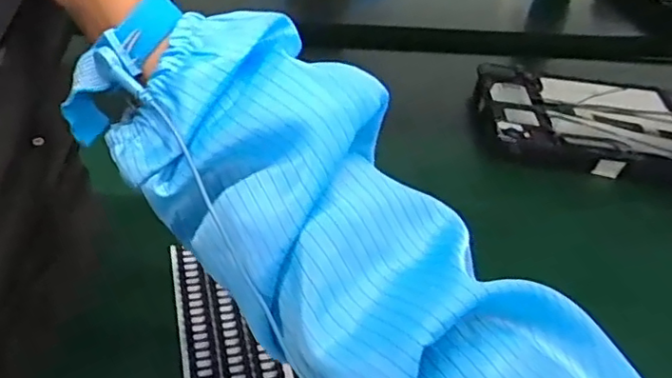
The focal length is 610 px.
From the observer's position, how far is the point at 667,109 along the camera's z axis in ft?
2.36

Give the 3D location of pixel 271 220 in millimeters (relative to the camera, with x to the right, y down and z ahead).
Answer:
(-27, 13, 243)

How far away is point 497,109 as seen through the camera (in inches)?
26.57

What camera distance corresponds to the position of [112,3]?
0.26m

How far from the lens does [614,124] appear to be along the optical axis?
683mm

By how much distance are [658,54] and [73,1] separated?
899 millimetres

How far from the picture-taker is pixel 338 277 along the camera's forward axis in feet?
0.79

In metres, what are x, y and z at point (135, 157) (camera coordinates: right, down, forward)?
(-0.089, -0.014, 0.260)

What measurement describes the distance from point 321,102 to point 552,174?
0.43 meters

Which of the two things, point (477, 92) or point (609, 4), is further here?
point (609, 4)

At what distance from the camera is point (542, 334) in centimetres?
25.0

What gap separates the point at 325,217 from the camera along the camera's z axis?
242 mm

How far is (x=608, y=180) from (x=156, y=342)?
0.46 m

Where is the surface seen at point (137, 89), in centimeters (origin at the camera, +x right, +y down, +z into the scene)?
(-8.7, -4.3, 25.5)

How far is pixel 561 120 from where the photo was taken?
2.199 ft

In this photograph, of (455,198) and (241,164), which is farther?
(455,198)

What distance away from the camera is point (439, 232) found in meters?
0.27

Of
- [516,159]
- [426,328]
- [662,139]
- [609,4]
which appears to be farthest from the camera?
[609,4]

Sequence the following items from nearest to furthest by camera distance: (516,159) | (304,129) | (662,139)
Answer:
(304,129) → (516,159) → (662,139)

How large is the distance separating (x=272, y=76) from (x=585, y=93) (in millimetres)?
570

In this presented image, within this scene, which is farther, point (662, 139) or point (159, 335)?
point (662, 139)

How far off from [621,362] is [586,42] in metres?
0.84

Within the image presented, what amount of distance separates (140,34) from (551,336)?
0.21 meters
